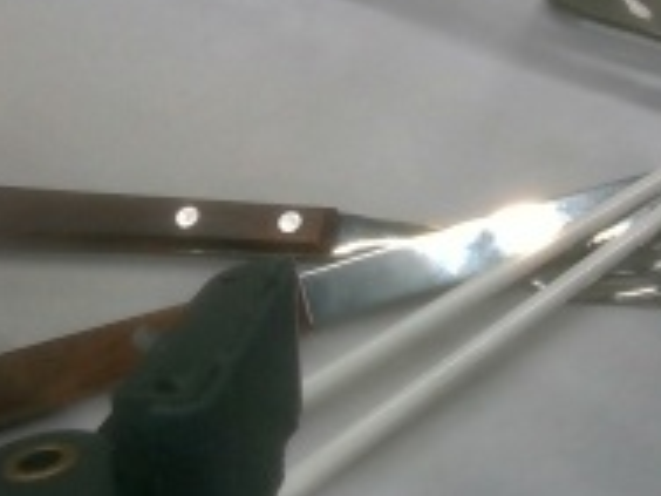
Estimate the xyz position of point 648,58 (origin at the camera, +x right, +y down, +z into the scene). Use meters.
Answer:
(0.090, -0.054, 0.206)

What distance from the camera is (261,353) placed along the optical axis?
83 millimetres

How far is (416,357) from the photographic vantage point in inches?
6.93

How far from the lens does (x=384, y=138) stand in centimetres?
21.1

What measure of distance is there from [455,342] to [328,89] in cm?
8.8

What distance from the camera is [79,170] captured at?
22.8 centimetres

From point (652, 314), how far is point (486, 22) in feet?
0.344

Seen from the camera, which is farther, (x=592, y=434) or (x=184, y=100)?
(x=184, y=100)

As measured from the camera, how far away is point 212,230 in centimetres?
19.5

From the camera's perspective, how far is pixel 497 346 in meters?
0.172

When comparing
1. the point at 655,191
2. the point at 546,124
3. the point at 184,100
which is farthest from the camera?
the point at 184,100

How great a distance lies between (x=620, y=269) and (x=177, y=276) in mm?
110

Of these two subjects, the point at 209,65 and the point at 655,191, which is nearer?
the point at 655,191

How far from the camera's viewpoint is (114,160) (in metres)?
0.227

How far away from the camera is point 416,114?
21.3cm

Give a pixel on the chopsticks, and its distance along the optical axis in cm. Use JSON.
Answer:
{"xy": [613, 209], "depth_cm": 17.6}

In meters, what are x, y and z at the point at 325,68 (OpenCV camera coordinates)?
(-0.001, -0.053, 0.229)

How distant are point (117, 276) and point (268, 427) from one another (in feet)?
0.422
